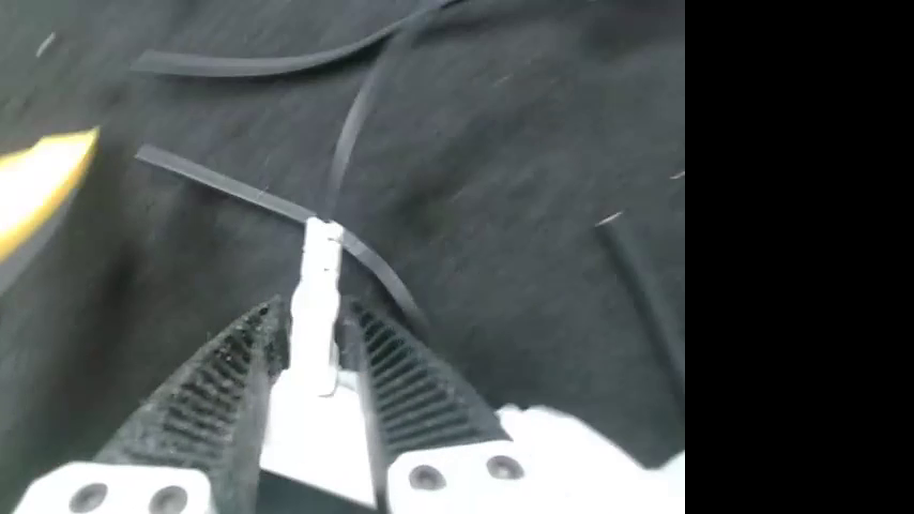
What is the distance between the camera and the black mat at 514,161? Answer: approximately 14.4 cm
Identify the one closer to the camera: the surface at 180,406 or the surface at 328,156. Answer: the surface at 180,406
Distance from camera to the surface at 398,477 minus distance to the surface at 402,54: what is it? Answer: approximately -7.5 cm
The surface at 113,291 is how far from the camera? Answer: approximately 15.3 cm
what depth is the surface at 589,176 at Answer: approximately 14.1 cm
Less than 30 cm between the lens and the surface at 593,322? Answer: yes
